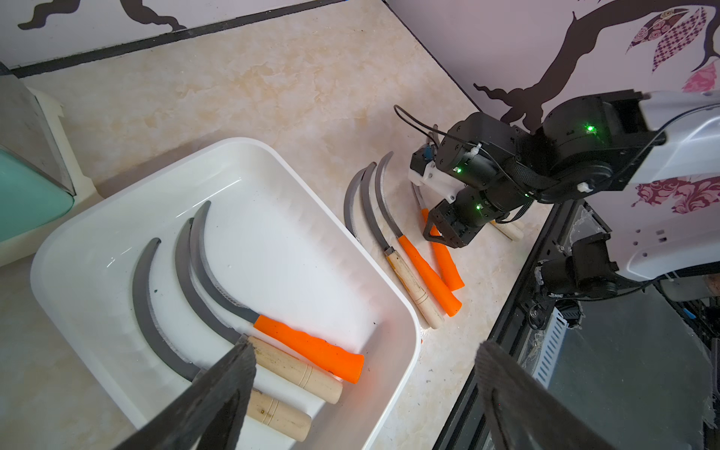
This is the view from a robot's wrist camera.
Input: fingertips to the orange handle @ <338, 361> under 0.3 meters?
Output: yes
Input: fingertips to the white tray @ <288, 261> under 0.5 meters?
Output: yes
